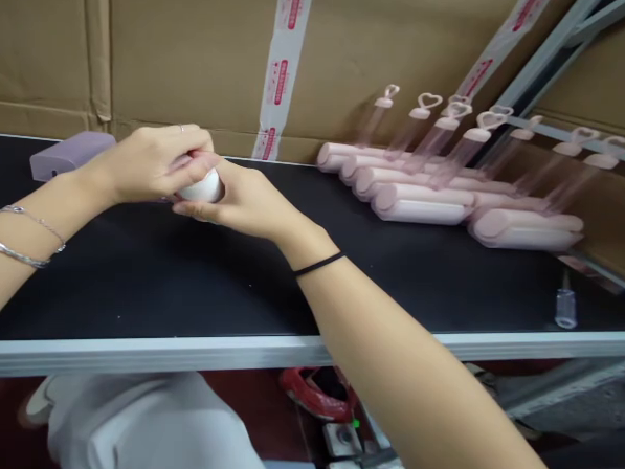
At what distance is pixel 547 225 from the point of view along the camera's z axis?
1.610ft

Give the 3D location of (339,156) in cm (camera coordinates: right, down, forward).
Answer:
(4.3, -16.4, 52.8)

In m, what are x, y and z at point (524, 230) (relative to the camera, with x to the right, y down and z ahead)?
(0.249, -0.013, 0.477)

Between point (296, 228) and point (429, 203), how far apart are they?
259mm

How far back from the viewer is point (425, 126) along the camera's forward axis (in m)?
0.494

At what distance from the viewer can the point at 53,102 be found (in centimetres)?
36.4

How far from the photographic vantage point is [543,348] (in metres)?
0.408

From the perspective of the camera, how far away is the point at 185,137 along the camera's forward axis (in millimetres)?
220

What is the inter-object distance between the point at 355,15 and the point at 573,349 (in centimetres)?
55.1

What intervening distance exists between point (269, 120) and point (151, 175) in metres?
0.332

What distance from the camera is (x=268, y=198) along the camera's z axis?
0.265 meters

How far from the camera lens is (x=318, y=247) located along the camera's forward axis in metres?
0.264

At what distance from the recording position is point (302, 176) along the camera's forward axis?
526mm

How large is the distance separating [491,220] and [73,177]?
47.8cm

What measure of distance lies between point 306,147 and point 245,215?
0.346 metres

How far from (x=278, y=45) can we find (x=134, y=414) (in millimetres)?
608

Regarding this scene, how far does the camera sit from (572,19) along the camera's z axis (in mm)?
478

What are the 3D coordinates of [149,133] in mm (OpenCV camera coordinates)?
(-116, -95, 209)
